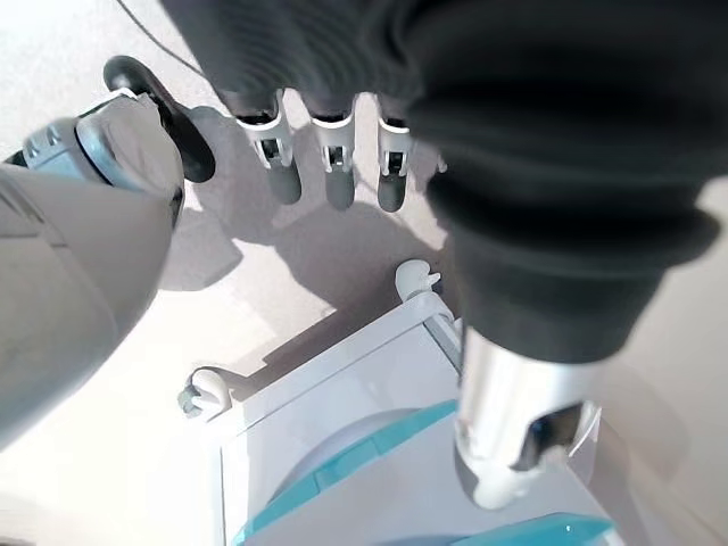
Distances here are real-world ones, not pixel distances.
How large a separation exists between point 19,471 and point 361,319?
37.60 inches

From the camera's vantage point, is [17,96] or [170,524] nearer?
[17,96]

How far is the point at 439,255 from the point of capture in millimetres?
868

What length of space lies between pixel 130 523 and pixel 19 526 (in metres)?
0.28

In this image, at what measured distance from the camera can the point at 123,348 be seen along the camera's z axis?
2.675 feet

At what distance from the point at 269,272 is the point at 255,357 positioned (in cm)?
23.8

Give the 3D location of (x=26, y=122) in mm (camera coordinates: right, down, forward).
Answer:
(-515, -280, 563)

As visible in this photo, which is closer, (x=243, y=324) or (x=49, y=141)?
(x=49, y=141)

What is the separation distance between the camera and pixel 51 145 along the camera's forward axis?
232 millimetres

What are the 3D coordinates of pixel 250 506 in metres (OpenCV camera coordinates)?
(-0.181, 0.356, 0.617)

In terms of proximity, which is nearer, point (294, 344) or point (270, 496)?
point (270, 496)

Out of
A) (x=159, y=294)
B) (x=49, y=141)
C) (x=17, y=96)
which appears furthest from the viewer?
(x=159, y=294)

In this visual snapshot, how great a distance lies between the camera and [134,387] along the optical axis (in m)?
0.87

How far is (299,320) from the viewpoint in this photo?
873 mm

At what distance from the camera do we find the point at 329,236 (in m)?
0.79

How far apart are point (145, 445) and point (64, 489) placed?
0.26 meters

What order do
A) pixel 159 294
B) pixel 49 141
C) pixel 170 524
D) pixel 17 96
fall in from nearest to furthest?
pixel 49 141
pixel 17 96
pixel 159 294
pixel 170 524

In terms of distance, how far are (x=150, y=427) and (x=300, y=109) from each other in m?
0.86

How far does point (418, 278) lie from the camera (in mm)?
854

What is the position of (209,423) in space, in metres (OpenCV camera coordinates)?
(-0.333, 0.280, 0.811)

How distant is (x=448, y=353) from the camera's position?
0.66 meters

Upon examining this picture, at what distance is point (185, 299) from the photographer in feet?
2.60

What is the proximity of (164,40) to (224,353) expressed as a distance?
62.0 centimetres
